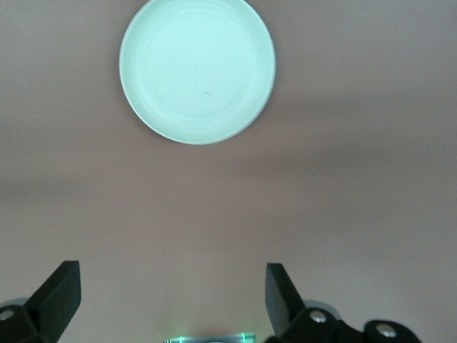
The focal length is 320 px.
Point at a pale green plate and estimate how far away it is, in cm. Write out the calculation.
Location: (198, 65)
Opposite edges: (119, 64), (275, 64)
Size in the image = 275 − 119 = 156 px
True size ≈ 23.0 cm
Depth = focal length × true size ÷ size in the image = 320 × 23.0 ÷ 156 = 47.2 cm
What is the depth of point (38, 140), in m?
0.514
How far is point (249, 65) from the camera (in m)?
0.480
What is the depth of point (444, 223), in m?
0.587
